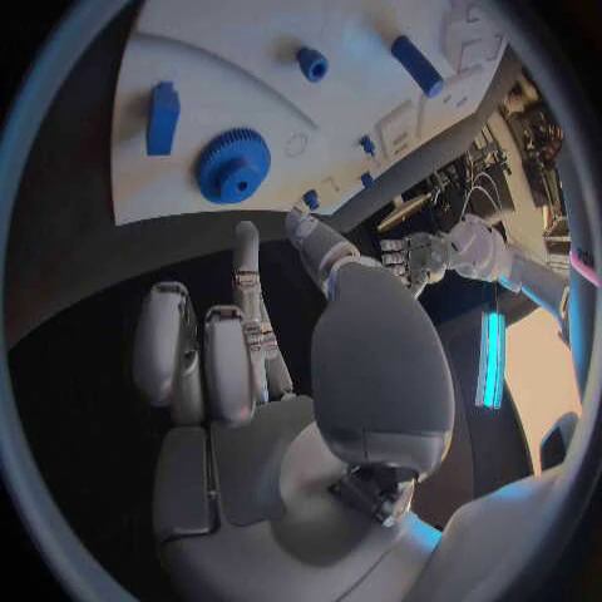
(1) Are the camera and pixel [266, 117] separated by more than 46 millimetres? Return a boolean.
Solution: true
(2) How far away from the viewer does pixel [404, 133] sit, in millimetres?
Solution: That's 164 millimetres.
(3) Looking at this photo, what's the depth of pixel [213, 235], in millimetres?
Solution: Approximately 213 millimetres.
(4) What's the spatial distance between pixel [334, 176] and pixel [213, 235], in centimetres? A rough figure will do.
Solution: They're about 19 centimetres apart.
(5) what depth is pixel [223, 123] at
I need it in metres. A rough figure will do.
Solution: Close to 0.08 metres.
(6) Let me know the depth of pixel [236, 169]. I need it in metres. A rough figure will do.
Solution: Looks like 0.10 metres.
